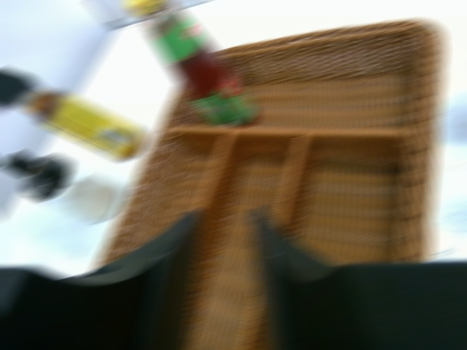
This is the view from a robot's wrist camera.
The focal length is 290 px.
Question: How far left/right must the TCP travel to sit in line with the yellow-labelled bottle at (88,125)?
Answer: Left by 0.141 m

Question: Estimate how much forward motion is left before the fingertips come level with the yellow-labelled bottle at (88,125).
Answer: Roughly 0.144 m

